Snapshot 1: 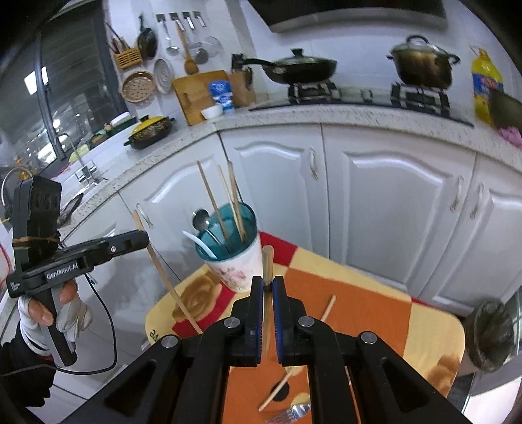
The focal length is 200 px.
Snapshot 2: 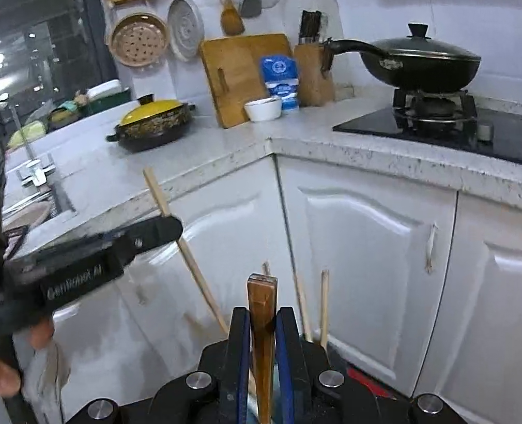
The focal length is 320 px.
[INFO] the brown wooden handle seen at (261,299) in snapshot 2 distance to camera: 11.3 centimetres.
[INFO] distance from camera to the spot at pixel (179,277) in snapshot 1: 80.6 centimetres.
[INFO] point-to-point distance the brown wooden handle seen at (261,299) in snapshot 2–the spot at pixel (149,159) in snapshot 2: 76.4 centimetres.
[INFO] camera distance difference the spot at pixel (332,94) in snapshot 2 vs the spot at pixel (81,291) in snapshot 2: 90.5 centimetres.
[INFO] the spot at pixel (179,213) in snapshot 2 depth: 64.7 centimetres.
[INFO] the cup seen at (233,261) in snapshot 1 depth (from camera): 32.1 centimetres.
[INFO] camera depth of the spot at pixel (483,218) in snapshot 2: 43.2 centimetres.
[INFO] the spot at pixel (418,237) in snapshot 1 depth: 49.7 centimetres.
